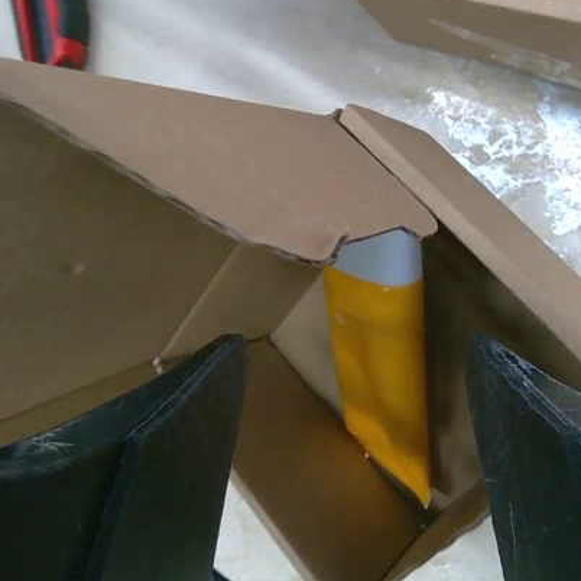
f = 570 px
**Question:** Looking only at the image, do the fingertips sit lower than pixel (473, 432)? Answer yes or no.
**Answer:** No

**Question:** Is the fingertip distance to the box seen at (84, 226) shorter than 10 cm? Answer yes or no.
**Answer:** Yes

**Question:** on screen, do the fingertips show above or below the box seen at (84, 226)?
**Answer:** Below

